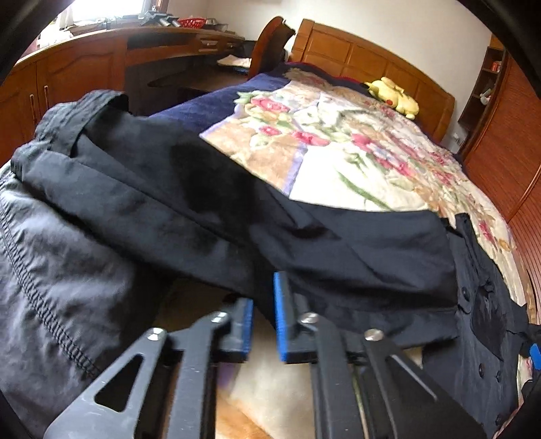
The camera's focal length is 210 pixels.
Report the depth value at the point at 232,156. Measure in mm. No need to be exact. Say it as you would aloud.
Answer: two hundred sixty millimetres
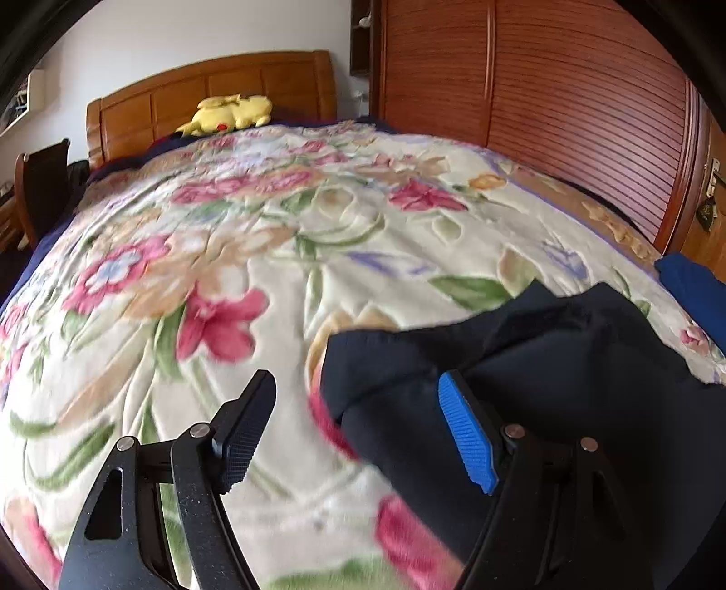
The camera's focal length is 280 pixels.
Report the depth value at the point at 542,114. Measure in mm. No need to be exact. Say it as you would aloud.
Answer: five hundred thirty-seven millimetres
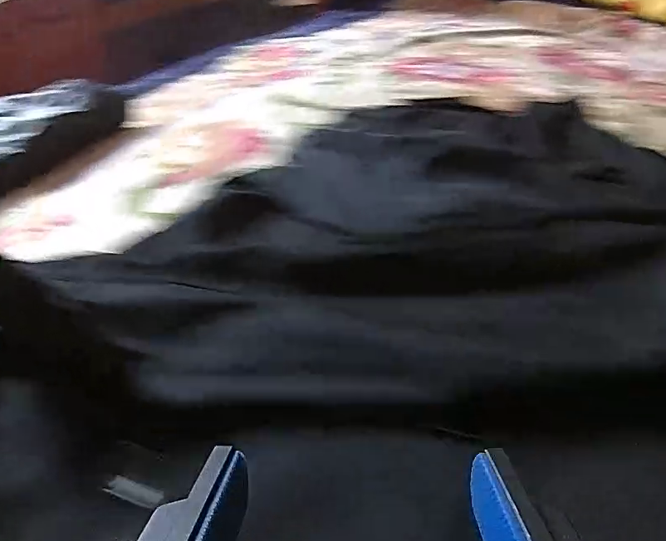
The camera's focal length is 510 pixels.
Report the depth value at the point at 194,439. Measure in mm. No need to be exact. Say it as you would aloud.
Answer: two hundred six millimetres
